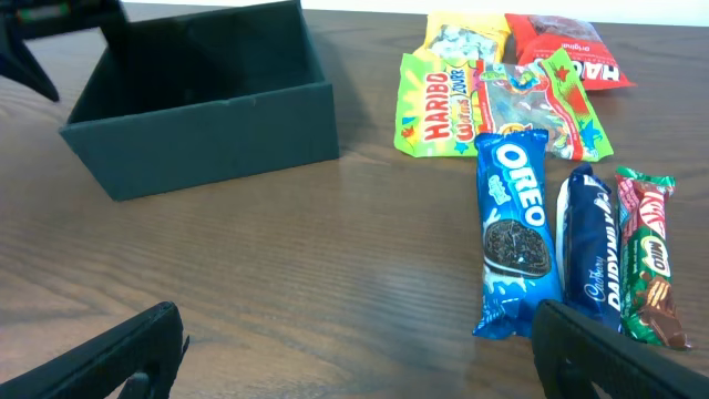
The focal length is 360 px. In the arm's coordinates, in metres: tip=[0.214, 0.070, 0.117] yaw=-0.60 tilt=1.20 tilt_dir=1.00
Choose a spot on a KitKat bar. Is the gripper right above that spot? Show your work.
KitKat bar: at (648, 309)
Where the gripper would land: below the image
Offset right in the image: about 0.165 m
Offset up in the image: about 0.057 m
Image right, in the arm's axes = (cos(yaw), sin(yaw)) = (cos(-0.60), sin(-0.60)) = (0.825, -0.565)
Image up, in the arm's axes = (-sin(yaw), cos(yaw)) = (0.565, 0.825)
Move = offset right * image right + offset up * image up = 0.165 * (0.825, -0.565) + 0.057 * (0.565, 0.825) = (0.168, -0.046) m
New position = tip + move = (0.214, 0.070) + (0.168, -0.046) = (0.382, 0.024) m
Length of the move = sqrt(0.168^2 + (-0.046)^2) = 0.174 m
Lined up (within 0.02 m)? 0.174 >= 0.02, so no
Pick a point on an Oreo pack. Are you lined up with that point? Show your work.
Oreo pack: at (521, 275)
Where the gripper would land: below the image
Offset right in the image: about 0.088 m
Offset up in the image: about 0.066 m
Image right, in the arm's axes = (cos(yaw), sin(yaw)) = (cos(-0.60), sin(-0.60)) = (0.825, -0.565)
Image up, in the arm's axes = (-sin(yaw), cos(yaw)) = (0.565, 0.825)
Move = offset right * image right + offset up * image up = 0.088 * (0.825, -0.565) + 0.066 * (0.565, 0.825) = (0.110, 0.005) m
New position = tip + move = (0.214, 0.070) + (0.110, 0.005) = (0.324, 0.075) m
Length of the move = sqrt(0.110^2 + 0.005^2) = 0.110 m
Lined up (within 0.02 m)? 0.110 >= 0.02, so no
